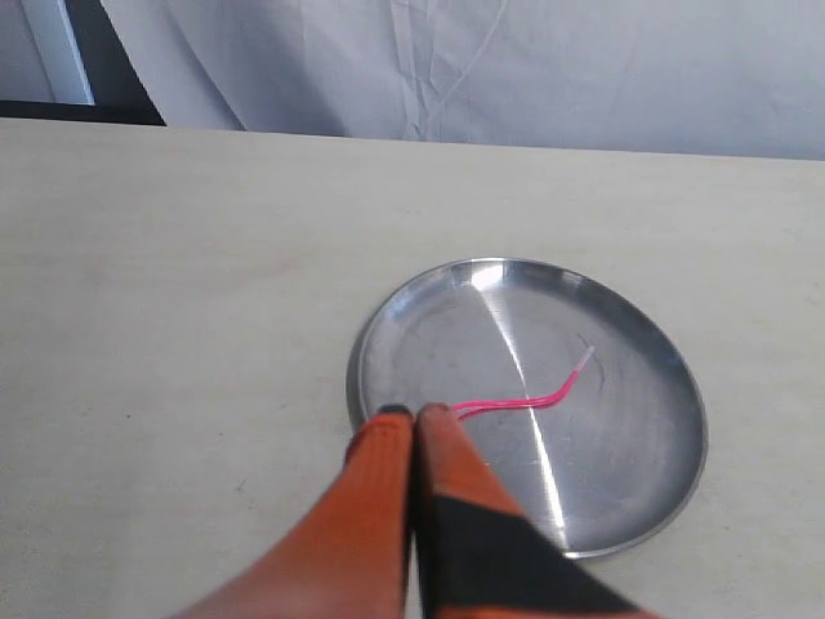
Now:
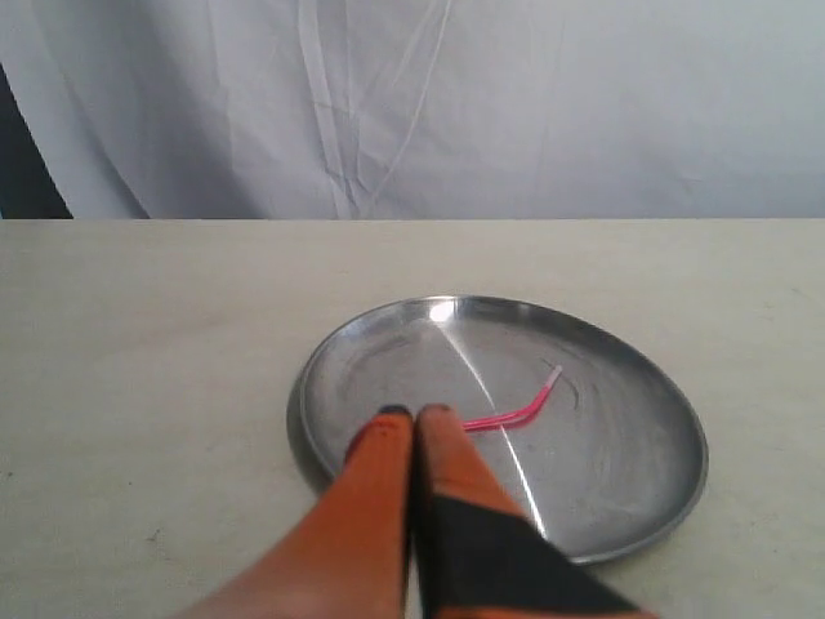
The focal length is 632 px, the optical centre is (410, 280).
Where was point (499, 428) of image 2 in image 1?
[527, 409]
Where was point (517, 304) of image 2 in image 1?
[562, 272]
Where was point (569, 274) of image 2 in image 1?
[625, 228]
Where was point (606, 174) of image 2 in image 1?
[693, 92]
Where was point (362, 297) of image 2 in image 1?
[421, 246]
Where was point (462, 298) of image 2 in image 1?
[512, 261]
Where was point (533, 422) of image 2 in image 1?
[558, 404]
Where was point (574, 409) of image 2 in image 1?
[597, 394]
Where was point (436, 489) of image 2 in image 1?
on the gripper
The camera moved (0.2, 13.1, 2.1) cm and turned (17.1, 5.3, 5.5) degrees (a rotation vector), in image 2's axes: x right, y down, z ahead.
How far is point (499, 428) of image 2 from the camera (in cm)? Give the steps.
Same point in image 1: (527, 409)
Lens distortion: small
Without the rotation = (527, 409) rotated by (-17.1, -5.3, -5.5) degrees = (499, 610)
Parallax in y = 610 - 428 = 182 px
Pixels from centre = 610 - 280 = 330 px
Depth = (focal length * move down - pixels from centre * move ahead) / parallax = (632 * 13.1 - 330 * 2.1) / 182 = (8279.2 - 693) / 182 = 7586.2 / 182 = 41.7 cm
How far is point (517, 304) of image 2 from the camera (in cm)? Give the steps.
Same point in image 1: (562, 272)
Lens distortion: small
Without the rotation = (562, 272) rotated by (-17.1, -5.3, -5.5) degrees = (513, 452)
Parallax in y = 452 - 304 = 148 px
Pixels from centre = 452 - 280 = 172 px
Depth = (focal length * move down - pixels from centre * move ahead) / parallax = (632 * 13.1 - 172 * 2.1) / 148 = (8279.2 - 361.2) / 148 = 7918 / 148 = 53.5 cm
